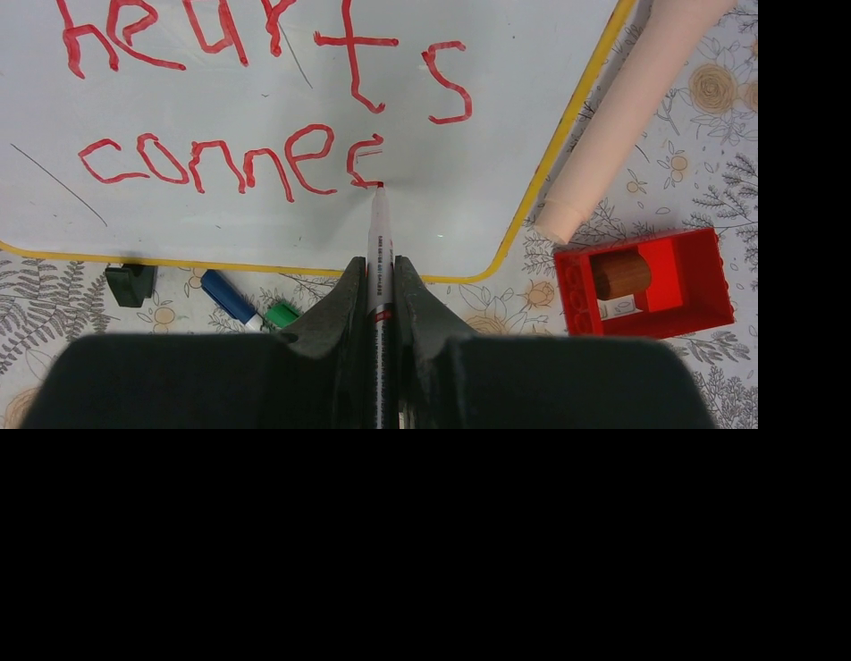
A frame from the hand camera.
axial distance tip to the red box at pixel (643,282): 4 cm
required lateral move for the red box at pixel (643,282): right
